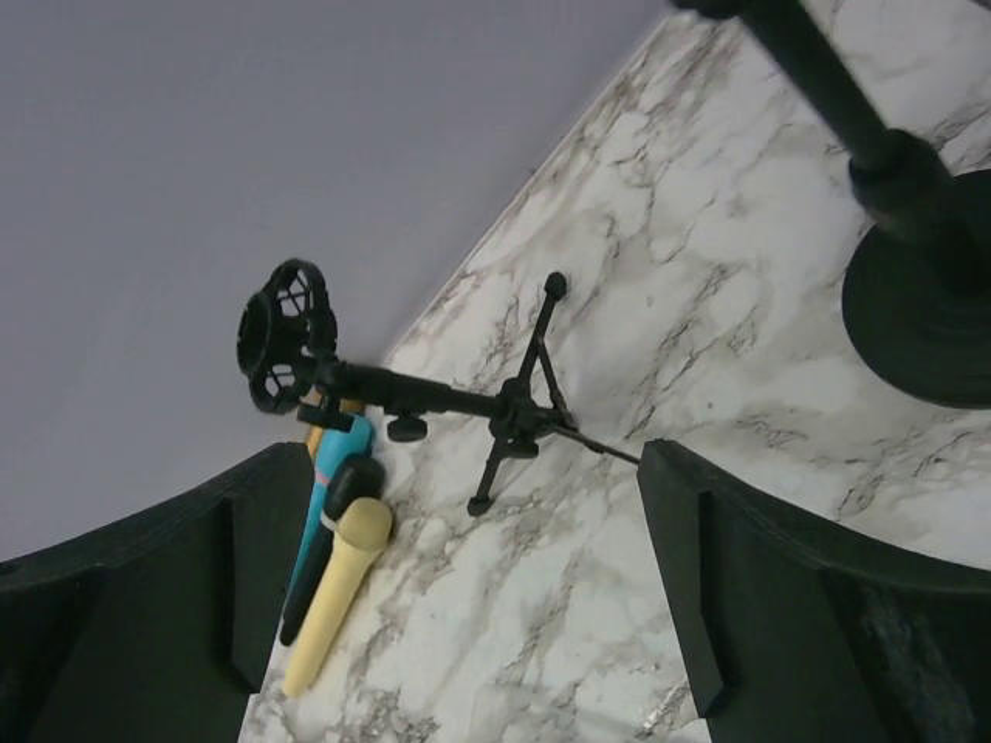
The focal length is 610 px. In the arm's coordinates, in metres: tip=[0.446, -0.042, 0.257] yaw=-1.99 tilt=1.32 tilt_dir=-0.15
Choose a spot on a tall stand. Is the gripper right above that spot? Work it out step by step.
Tall stand: at (922, 310)
Where the gripper would land: (828, 516)
Error right in the picture ≈ 0.064 m
Error up in the picture ≈ 0.088 m
Picture right, in the arm's axes = (cos(yaw), sin(yaw)) = (cos(-1.99), sin(-1.99)) = (-0.407, -0.913)
Picture up, in the arm's axes = (-sin(yaw), cos(yaw)) = (0.913, -0.407)
Move = error right × picture right + error up × picture up = 0.064 × (-0.407, -0.913) + 0.088 × (0.913, -0.407) = (0.054, -0.094) m
Goal = tip + move = (0.446, -0.042) + (0.054, -0.094) = (0.500, -0.136) m
Length of the move = √(0.054² + (-0.094)²) = 0.108 m
Lined up (within 0.02 m)? 0.108 ≥ 0.02, so no
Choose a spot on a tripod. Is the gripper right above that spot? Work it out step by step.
Tripod: at (519, 409)
Where the gripper would land: (828, 516)
Error right in the picture ≈ -0.147 m
Error up in the picture ≈ 0.075 m
Picture right, in the arm's axes = (cos(yaw), sin(yaw)) = (cos(-1.99), sin(-1.99)) = (-0.407, -0.913)
Picture up, in the arm's axes = (-sin(yaw), cos(yaw)) = (0.913, -0.407)
Move = error right × picture right + error up × picture up = -0.147 × (-0.407, -0.913) + 0.075 × (0.913, -0.407) = (0.128, 0.104) m
Goal = tip + move = (0.446, -0.042) + (0.128, 0.104) = (0.574, 0.062) m
Length of the move = √(0.128² + 0.104²) = 0.165 m
Lined up (within 0.02 m)? 0.165 ≥ 0.02, so no
